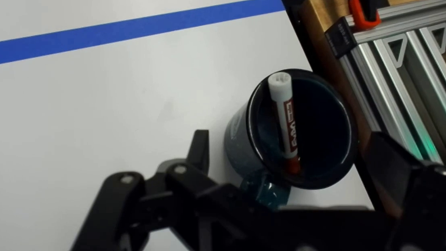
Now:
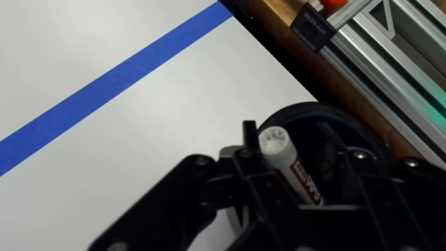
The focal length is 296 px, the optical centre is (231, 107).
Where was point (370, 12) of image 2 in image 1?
[389, 43]
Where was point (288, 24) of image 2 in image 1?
[324, 30]
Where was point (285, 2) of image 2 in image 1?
[328, 14]
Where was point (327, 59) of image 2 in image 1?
[342, 66]
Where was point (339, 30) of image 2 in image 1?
[359, 45]
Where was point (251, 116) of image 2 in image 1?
hidden
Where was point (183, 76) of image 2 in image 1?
[232, 36]
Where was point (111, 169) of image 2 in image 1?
[157, 76]
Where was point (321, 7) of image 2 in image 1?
[352, 23]
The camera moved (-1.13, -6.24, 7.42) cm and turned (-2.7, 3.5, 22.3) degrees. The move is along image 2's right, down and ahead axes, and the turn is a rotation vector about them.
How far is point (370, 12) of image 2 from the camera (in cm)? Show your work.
In image 1: (389, 43)
Lens distortion: small
Corrected for the turn = (389, 43) rotated by (2.7, -3.5, -22.3) degrees = (331, -21)
Disparity in x = 331 − 370 = -39 px
Pixels from centre = 331 − 231 = 100 px
Depth = (focal length × move right − pixels from centre × move ahead) / disparity = (296 × (-1.13) − 100 × 7.42) / (-39) = (-334.48 − 742) / (-39) = -1076.48 / (-39) = 27.6 cm
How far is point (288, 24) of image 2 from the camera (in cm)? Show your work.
In image 1: (324, 30)
Lens distortion: small
Corrected for the turn = (324, 30) rotated by (2.7, -3.5, -22.3) degrees = (268, -10)
Disparity in y = -10 − 24 = -34 px
Pixels from centre = -10 − 107 = -117 px
Depth = (focal length × move down − pixels from centre × move ahead) / disparity = (296 × (-6.24) − (-117) × 7.42) / (-34) = (-1847.04 − (-868.14)) / (-34) = -978.9 / (-34) = 28.8 cm
